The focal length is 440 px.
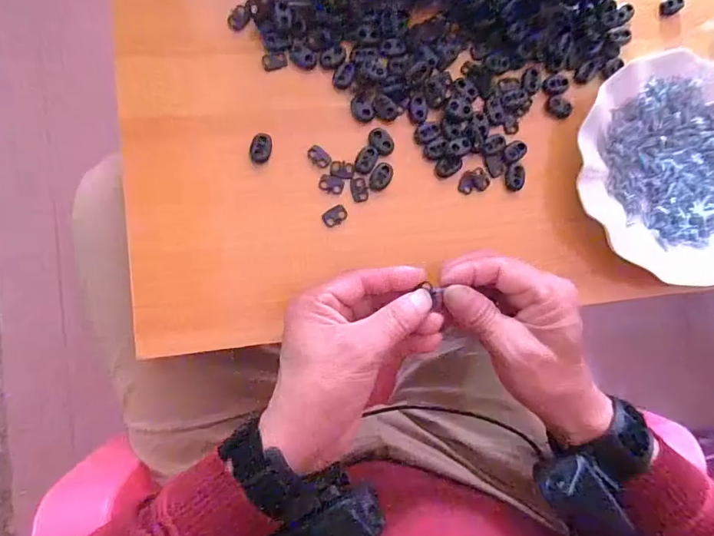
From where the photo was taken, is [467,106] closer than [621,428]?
No

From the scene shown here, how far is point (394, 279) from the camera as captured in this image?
287 mm

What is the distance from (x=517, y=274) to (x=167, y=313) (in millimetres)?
243

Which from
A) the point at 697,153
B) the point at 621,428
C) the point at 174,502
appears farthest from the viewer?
the point at 697,153

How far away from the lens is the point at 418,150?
0.349 m

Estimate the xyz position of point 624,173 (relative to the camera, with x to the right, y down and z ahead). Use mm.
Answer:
(214, -75, 356)

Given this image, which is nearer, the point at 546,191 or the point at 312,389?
the point at 312,389

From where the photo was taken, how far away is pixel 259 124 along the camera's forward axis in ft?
1.105

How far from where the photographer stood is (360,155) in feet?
1.110

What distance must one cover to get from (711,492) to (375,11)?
40.6 cm

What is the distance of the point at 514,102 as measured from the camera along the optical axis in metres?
0.360

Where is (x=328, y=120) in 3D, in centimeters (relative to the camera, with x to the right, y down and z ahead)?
(-2.2, -11.4, 34.3)

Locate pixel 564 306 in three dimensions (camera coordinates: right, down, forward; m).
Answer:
(0.127, 0.023, 0.272)

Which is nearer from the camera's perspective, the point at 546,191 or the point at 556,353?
the point at 556,353

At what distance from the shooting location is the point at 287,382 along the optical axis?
0.842ft

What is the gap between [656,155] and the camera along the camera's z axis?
0.362m

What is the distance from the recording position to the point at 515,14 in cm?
34.5

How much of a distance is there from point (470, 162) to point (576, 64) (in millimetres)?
125

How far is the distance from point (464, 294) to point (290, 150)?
167mm

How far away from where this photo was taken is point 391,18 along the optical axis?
1.110 feet

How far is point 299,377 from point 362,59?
24.1cm

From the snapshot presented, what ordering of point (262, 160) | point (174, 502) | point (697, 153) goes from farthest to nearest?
1. point (697, 153)
2. point (262, 160)
3. point (174, 502)

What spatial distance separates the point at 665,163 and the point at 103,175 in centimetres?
46.3
